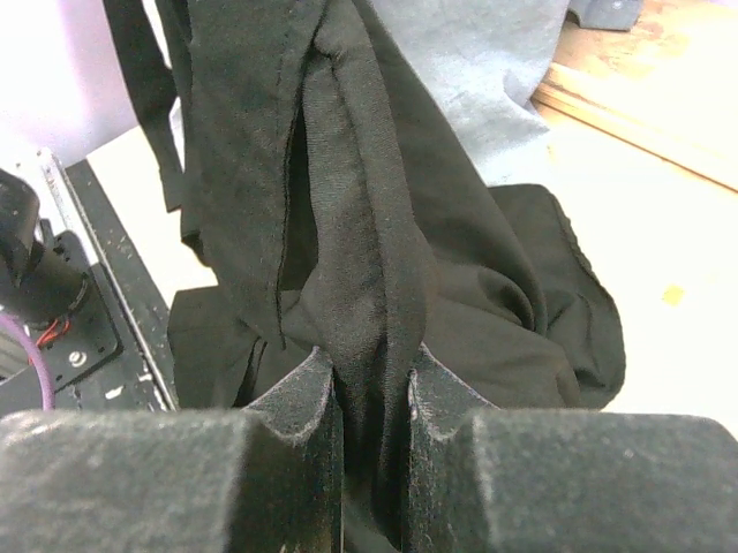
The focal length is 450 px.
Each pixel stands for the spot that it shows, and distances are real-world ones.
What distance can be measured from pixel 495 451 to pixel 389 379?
0.217 feet

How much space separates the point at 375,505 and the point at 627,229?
1.170 feet

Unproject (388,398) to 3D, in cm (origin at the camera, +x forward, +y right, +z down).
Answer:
(10.1, 0.3, 2.6)

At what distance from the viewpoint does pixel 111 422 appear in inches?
1.34

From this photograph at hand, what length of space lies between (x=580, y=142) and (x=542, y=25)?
0.376 feet

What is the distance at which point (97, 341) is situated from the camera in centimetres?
40.9

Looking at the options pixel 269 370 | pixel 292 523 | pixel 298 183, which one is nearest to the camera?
pixel 292 523

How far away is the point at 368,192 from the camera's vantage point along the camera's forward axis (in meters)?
0.102

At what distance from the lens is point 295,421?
0.234 ft

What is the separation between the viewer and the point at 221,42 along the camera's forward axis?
0.117 m

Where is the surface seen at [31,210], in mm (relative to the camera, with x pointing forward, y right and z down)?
(373, -288, -60)

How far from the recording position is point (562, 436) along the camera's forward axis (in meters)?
0.033

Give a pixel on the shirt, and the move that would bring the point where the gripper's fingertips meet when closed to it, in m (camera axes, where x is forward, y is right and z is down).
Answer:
(369, 209), offset (-0.047, 0.000, -0.032)

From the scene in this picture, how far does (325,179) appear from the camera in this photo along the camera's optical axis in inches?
4.13

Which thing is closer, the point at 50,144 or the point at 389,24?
the point at 389,24

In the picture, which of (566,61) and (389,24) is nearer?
(389,24)

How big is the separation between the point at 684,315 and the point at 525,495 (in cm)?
36.8

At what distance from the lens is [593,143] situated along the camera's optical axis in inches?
17.43
